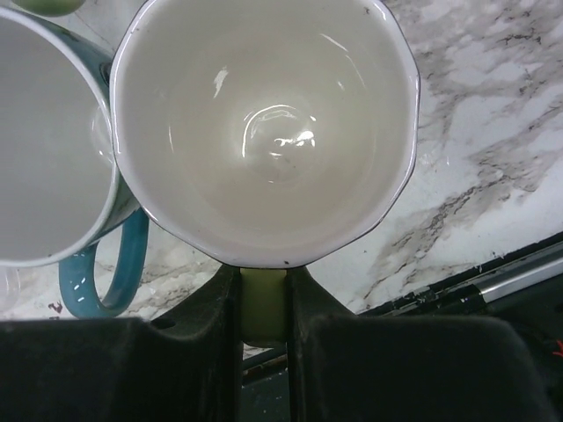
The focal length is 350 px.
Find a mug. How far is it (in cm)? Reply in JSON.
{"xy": [265, 114], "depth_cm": 11.5}
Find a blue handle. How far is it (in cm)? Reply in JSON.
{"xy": [81, 299], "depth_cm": 13.8}
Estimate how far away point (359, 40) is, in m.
0.090
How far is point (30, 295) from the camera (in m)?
0.239
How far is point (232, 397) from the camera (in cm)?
8.3
